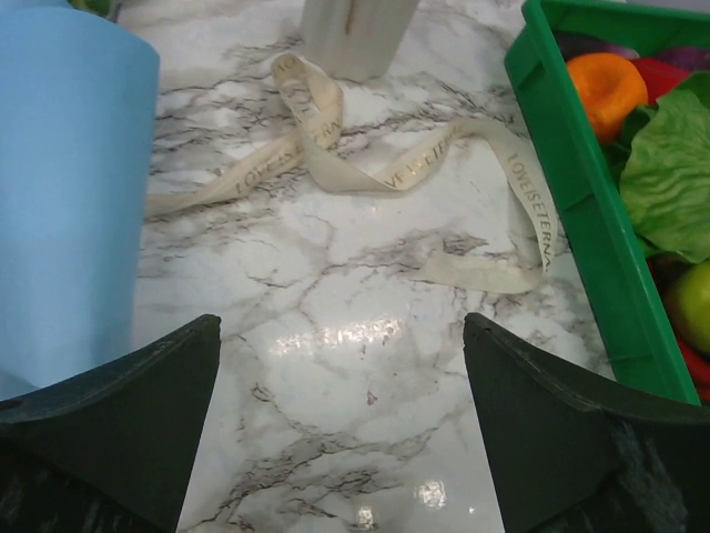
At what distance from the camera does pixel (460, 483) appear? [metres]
Maybe 0.276 m.
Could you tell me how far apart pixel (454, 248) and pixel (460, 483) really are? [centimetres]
approx 16.3 cm
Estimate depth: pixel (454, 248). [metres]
I'd say 0.333 m.
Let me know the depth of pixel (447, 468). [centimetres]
Estimated at 27.7 cm.
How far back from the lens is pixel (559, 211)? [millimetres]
I'd estimate 372 mm.
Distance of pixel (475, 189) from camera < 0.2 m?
no
